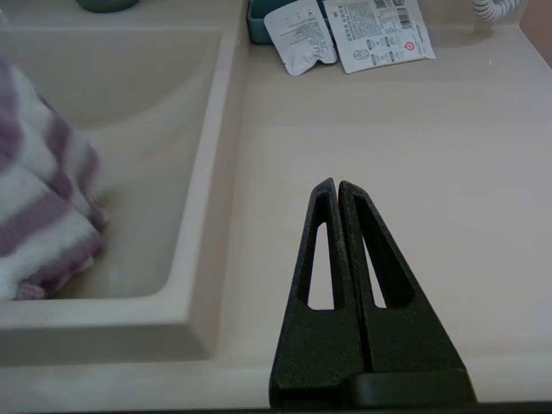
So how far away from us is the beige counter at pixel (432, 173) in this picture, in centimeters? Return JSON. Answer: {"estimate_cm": 32.8}
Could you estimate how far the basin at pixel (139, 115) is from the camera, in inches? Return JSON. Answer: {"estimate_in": 17.9}
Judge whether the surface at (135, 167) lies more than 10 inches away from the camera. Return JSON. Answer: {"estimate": true}
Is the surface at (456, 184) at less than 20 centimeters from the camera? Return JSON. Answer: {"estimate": false}
